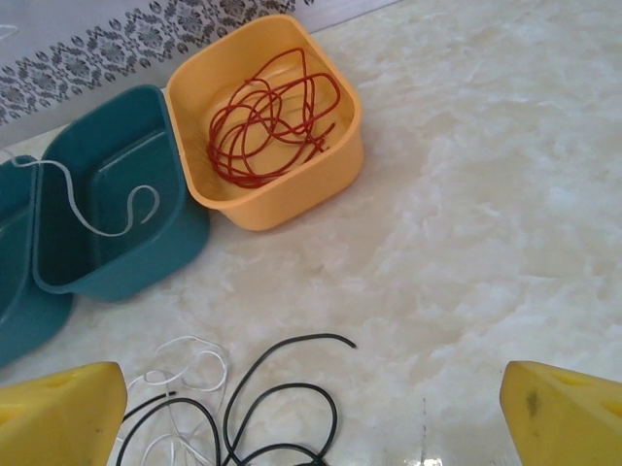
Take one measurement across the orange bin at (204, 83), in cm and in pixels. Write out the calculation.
True size ≈ 16.3 cm
Opposite edges: (183, 169), (344, 78)
Size in pixels = √((344 - 183)² + (169 - 78)²) = 185 px
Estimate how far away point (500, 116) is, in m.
0.339
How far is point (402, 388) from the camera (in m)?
0.259
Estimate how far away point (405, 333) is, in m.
0.276
